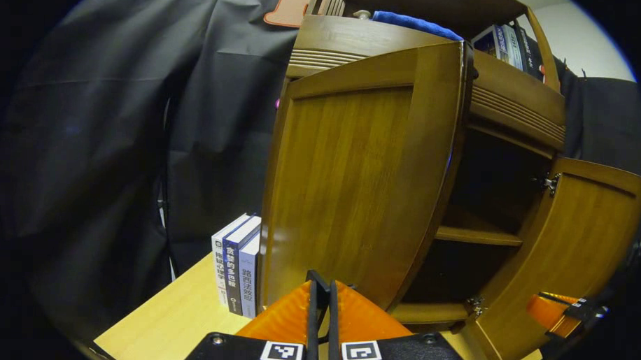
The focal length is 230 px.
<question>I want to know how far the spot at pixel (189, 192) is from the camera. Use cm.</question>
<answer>Around 60.7 centimeters</answer>
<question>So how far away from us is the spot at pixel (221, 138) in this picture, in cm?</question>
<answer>Around 62.4 centimeters</answer>
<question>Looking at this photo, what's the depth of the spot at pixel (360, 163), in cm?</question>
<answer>Around 16.5 centimeters</answer>
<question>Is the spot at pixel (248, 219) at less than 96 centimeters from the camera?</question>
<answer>Yes</answer>
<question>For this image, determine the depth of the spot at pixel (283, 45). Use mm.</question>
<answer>Around 610 millimeters</answer>
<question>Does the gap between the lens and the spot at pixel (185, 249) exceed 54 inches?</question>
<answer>No</answer>
